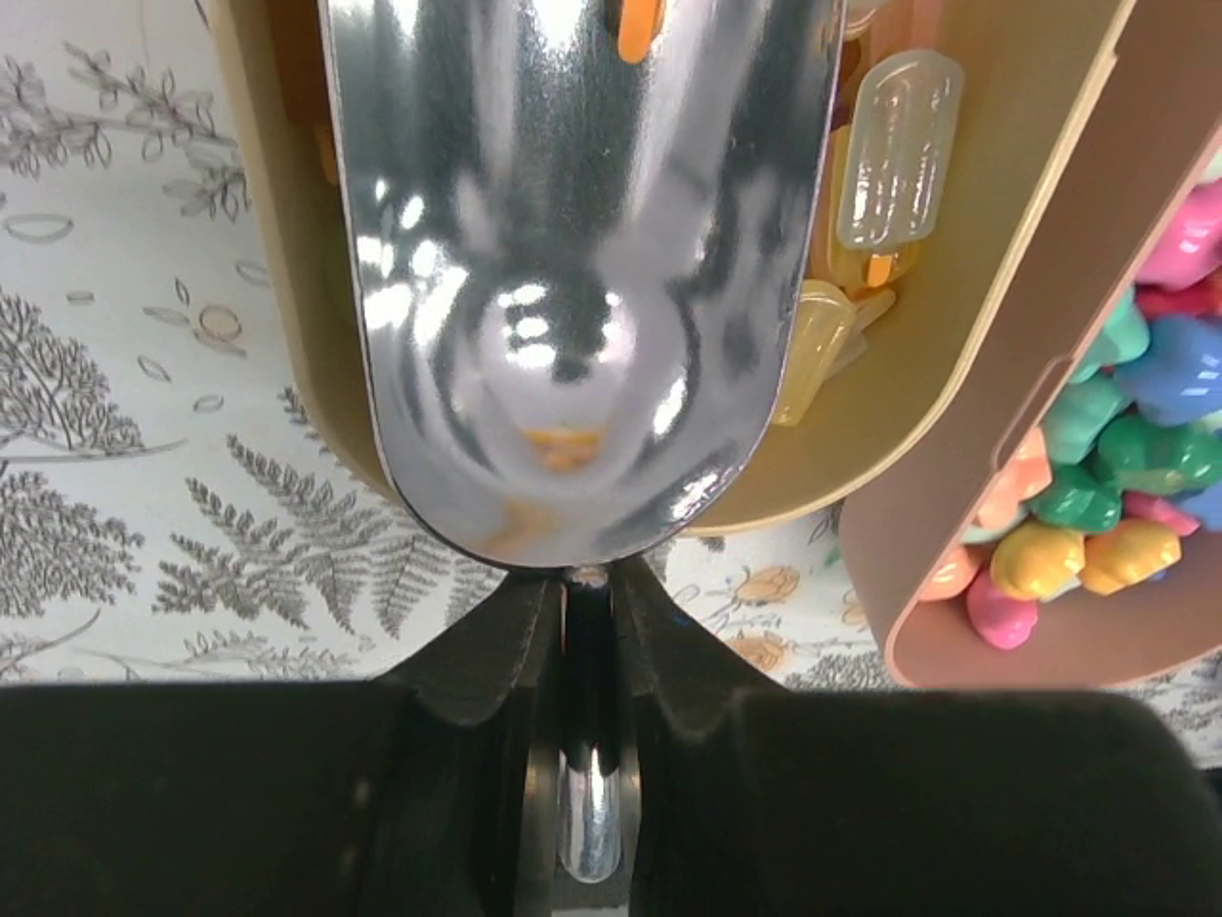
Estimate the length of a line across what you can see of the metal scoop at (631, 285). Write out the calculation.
Real size ≈ 5.5 cm
Endpoints: (358, 285), (797, 285)
Size in pixels = 797 - 358 = 439 px
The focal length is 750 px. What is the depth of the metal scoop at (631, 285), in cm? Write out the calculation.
Depth = focal length · real size / size in pixels = 750 · 5.5 / 439 = 9.4 cm
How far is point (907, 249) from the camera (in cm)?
11.8
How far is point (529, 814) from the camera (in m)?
0.081
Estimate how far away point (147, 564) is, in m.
0.191
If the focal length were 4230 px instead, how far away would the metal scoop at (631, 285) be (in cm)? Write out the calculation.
Depth = focal length · real size / size in pixels = 4230 · 5.5 / 439 = 53.0 cm
